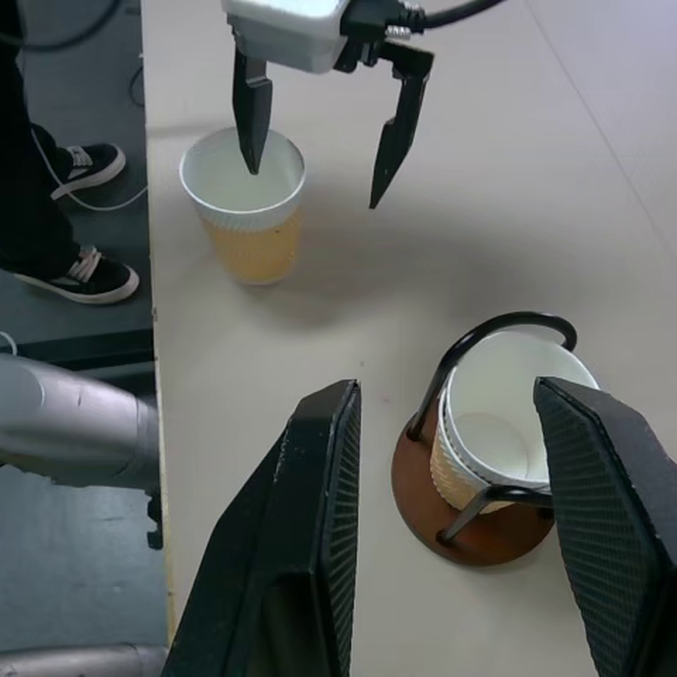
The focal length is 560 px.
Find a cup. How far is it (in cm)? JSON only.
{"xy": [250, 215], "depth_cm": 31.5}
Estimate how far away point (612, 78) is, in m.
0.539
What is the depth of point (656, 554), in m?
0.060
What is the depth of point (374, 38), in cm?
26.3
